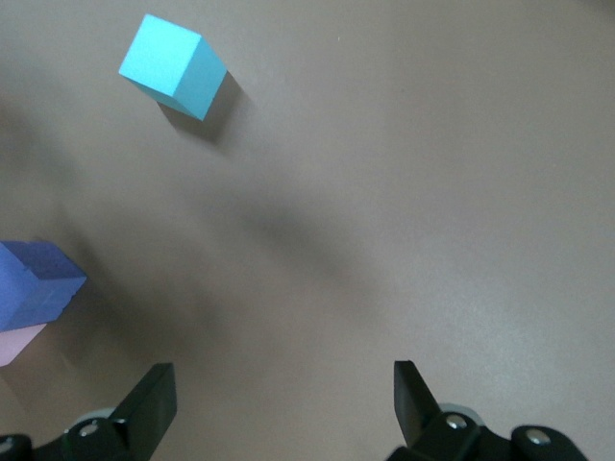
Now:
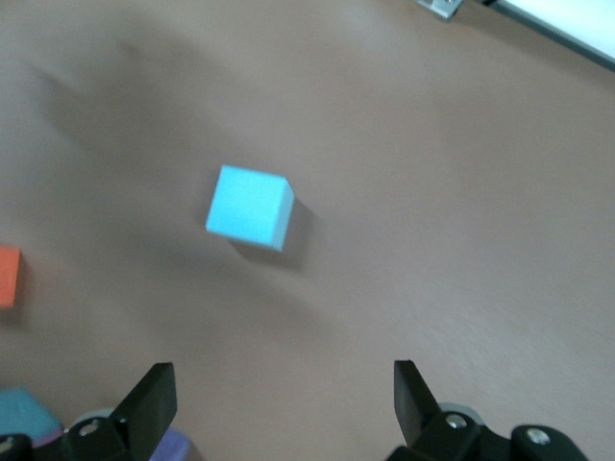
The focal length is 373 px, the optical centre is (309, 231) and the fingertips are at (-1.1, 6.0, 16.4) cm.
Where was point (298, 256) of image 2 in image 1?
[219, 131]
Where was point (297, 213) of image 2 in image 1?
[226, 87]
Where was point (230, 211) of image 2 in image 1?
[144, 58]
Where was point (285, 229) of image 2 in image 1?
[210, 99]
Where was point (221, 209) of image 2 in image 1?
[136, 55]
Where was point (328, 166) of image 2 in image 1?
[265, 45]
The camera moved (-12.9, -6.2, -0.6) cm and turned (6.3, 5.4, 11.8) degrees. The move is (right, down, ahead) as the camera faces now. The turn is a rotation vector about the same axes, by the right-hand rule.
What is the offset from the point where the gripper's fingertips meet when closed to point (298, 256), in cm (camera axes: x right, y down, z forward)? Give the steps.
Match in image 1: (219, 131)
Lens distortion: small
Without the rotation = (219, 131) rotated by (-6.3, -5.4, -11.8) degrees = (169, 195)
Shift in x = 169 - 298 = -129 px
Pixels from centre = 169 - 309 = -140 px
Depth = (focal length × move right - pixels from centre × move ahead) / shift = (373 × (-12.9) - (-140) × (-0.6)) / (-129) = (-4811.7 - 84) / (-129) = -4895.7 / (-129) = 38.0 cm
Right of the camera = (x - centre x) × depth / focal length = (298 - 309) × 38.0 / 373 = -1.1 cm
Down from the camera = (y - centre y) × depth / focal length = (256 - 231) × 38.0 / 373 = 2.5 cm
Offset = (right, down, depth) - fingertips = (-1.1, 2.5, 38.0) - (-1.1, 6.0, 16.4) = (0.0, -3.5, 21.6) cm
Would closing now pinch that exact spot? no
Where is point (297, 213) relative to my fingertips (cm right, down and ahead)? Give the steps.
Match in image 1: (226, 87)
Lens distortion: small
Without the rotation = (226, 87) rotated by (-6.3, -5.4, -11.8) degrees = (168, 152)
Shift in x = 168 - 297 = -129 px
Pixels from centre = 168 - 309 = -141 px
Depth = (focal length × move right - pixels from centre × move ahead) / shift = (373 × (-12.9) - (-141) × (-0.6)) / (-129) = (-4811.7 - 84.6) / (-129) = -4896.3 / (-129) = 38.0 cm
Right of the camera = (x - centre x) × depth / focal length = (297 - 309) × 38.0 / 373 = -1.2 cm
Down from the camera = (y - centre y) × depth / focal length = (213 - 231) × 38.0 / 373 = -1.8 cm
Offset = (right, down, depth) - fingertips = (-1.2, -1.8, 38.0) - (-1.1, 6.0, 16.4) = (-0.1, -7.8, 21.6) cm
Would closing now pinch that exact spot? no
